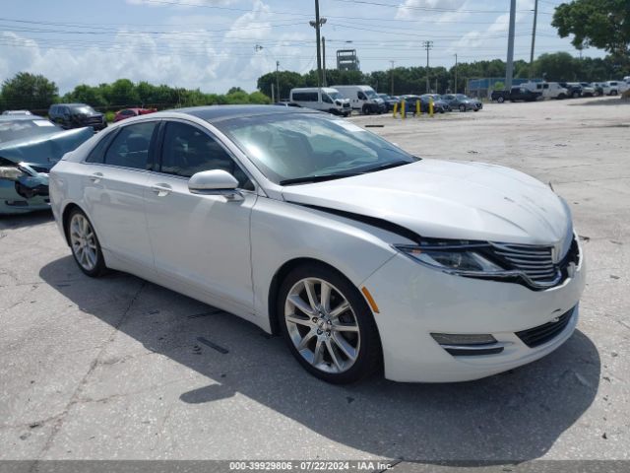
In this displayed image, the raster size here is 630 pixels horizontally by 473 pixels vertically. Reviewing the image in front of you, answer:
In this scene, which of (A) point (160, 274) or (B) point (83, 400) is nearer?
(B) point (83, 400)

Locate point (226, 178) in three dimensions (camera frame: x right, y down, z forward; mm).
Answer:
(-531, -347, 3279)

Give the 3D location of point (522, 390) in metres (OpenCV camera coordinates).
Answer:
(1.13, 0.84, 2.98)

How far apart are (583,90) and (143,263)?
67700 millimetres

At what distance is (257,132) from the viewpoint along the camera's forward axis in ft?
12.5

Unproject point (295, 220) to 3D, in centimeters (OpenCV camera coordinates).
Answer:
(-11, -9, 307)

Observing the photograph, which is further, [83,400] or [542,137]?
[542,137]

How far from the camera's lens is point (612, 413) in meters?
2.73

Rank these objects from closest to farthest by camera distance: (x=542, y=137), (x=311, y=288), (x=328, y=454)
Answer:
(x=328, y=454) < (x=311, y=288) < (x=542, y=137)

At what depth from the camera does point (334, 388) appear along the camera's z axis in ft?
10.2

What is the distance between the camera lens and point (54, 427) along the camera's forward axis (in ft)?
9.55

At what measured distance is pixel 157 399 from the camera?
10.2 feet

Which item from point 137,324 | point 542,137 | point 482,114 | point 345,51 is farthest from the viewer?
point 345,51

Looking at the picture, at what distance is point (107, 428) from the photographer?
2.88m

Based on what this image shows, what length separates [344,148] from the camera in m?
4.01

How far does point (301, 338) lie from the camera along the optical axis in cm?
327

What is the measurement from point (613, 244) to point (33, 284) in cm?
570

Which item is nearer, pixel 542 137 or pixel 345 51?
pixel 542 137

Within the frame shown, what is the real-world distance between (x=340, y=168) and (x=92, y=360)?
2100 millimetres

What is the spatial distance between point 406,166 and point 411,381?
1.68 meters

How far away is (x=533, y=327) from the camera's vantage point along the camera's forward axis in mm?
2711

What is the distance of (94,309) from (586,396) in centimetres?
366

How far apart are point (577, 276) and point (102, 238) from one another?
12.4 feet
